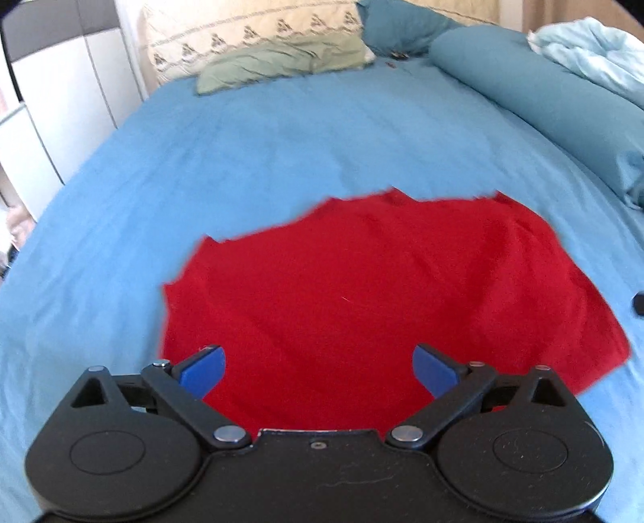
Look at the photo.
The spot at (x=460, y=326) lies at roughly 23 cm from the camera.
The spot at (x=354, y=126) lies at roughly 52 cm from the camera.
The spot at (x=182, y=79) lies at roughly 105 cm from the camera.
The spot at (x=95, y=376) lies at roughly 7 cm from the camera.
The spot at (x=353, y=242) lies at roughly 31 cm from the camera.
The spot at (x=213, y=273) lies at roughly 30 cm from the camera.
